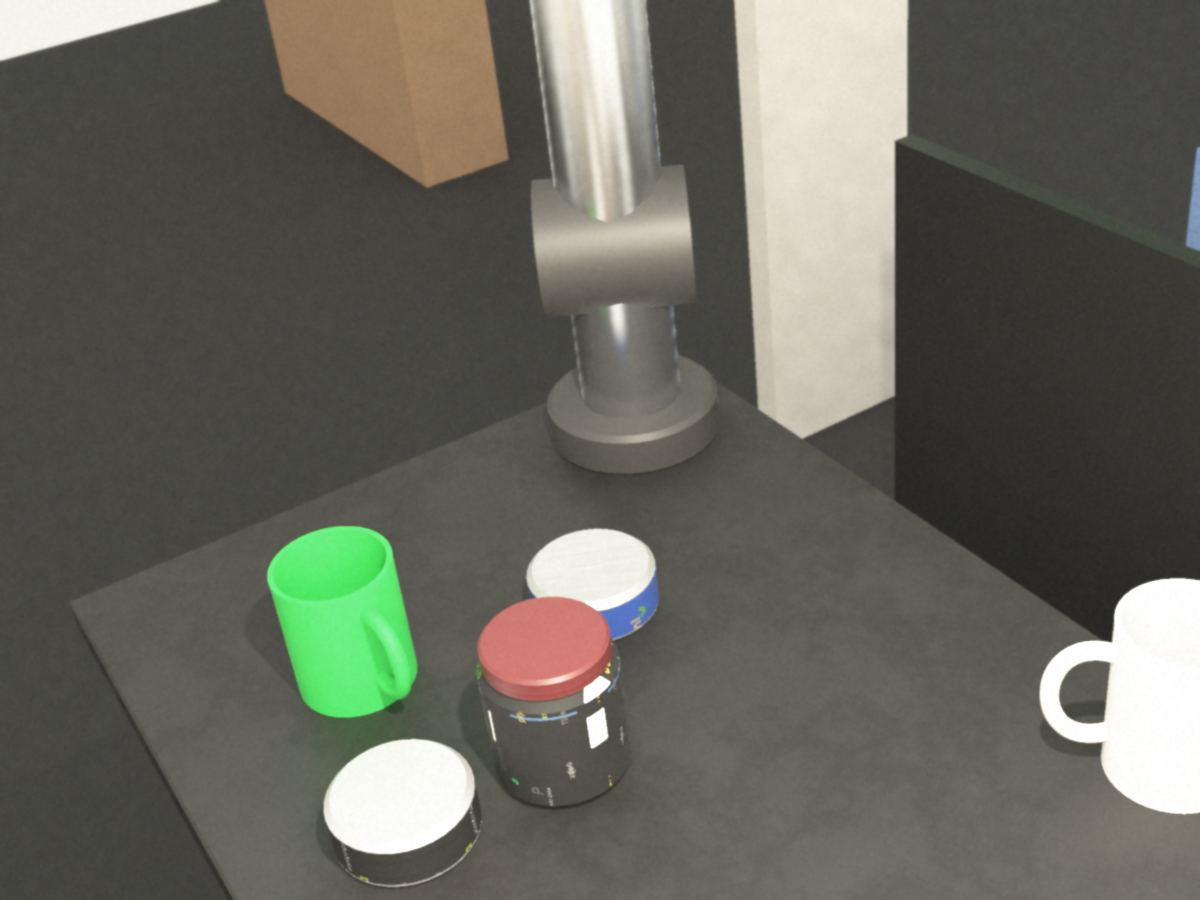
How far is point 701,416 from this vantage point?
1155 millimetres

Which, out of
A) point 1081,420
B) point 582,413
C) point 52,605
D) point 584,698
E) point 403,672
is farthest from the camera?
point 52,605

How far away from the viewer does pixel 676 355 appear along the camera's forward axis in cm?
116.0

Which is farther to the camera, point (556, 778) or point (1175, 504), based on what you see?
point (1175, 504)

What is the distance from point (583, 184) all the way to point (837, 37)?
4.517 feet

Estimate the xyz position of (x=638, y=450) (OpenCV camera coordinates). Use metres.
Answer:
(0.028, 0.000, 1.140)

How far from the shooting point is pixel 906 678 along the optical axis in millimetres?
945

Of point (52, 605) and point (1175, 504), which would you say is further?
point (52, 605)

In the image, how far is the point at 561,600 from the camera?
88.9cm

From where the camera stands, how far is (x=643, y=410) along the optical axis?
1155 millimetres

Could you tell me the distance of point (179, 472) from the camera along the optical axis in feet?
9.121

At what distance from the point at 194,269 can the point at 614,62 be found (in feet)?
8.621

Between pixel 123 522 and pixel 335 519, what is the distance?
1.642 meters

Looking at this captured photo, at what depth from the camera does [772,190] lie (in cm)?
237.5

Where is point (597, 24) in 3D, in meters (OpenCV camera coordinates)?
(-0.002, -0.275, 1.002)

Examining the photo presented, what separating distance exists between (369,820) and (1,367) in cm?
261.1

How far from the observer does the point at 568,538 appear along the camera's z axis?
1.041m
